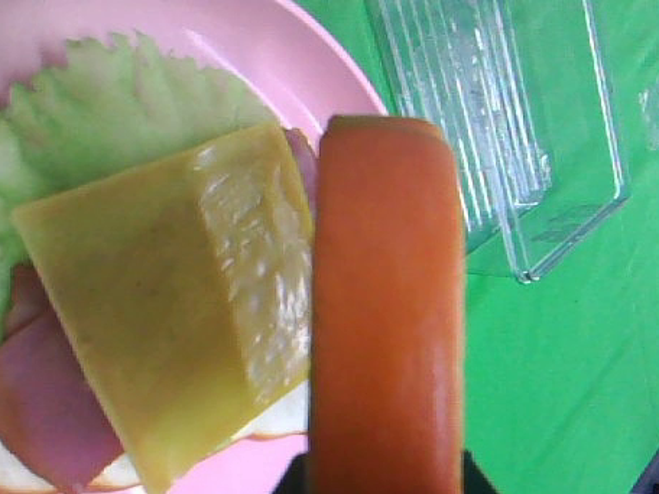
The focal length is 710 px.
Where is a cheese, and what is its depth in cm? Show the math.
Pixel: (171, 263)
Edges: (143, 166), (258, 414)
Apparent span = √((258 − 143)² + (414 − 166)²) = 273 px
Physical span ≈ 7.9 cm
Depth = focal length × physical span / apparent span = 710 × 7.9 / 273 = 20.5 cm
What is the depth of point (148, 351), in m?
0.185
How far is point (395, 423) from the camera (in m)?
0.085
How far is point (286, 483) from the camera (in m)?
0.104
